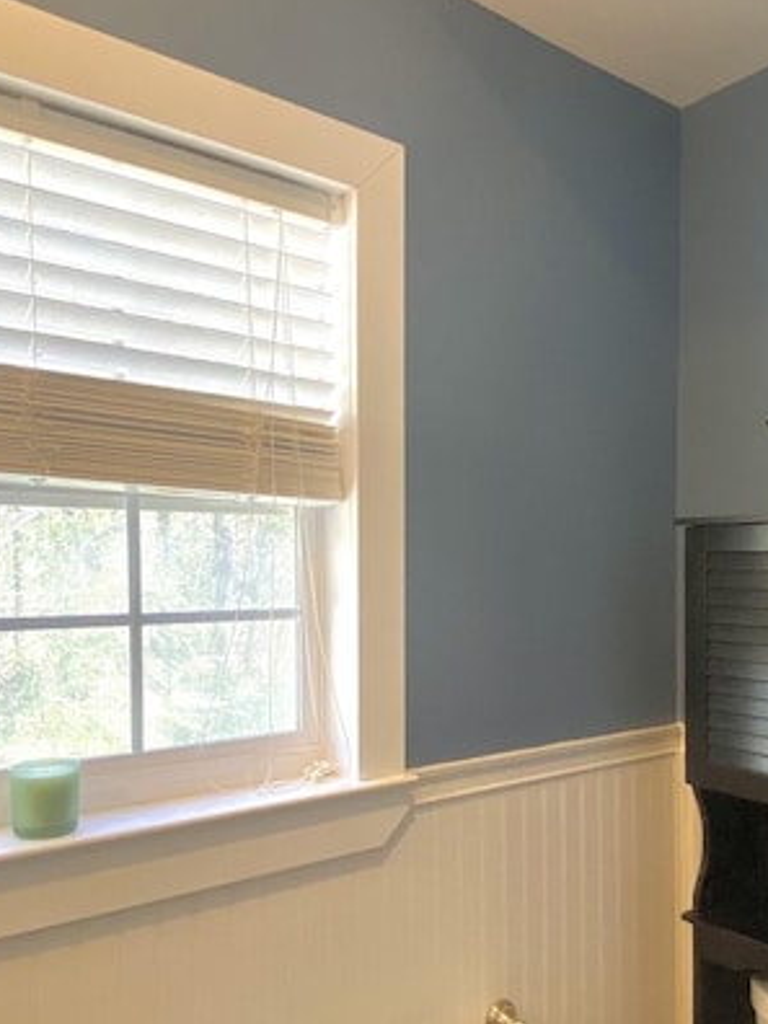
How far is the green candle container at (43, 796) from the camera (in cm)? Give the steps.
Edge pixels: (43, 761), (43, 841)
Actual span: about 9.2 cm
Span in the image = 841 - 761 = 80 px
Focal length: about 870 px
Distance from the camera = focal length * actual span / span in the image = 870 * 9.2 / 80 = 100.0 cm
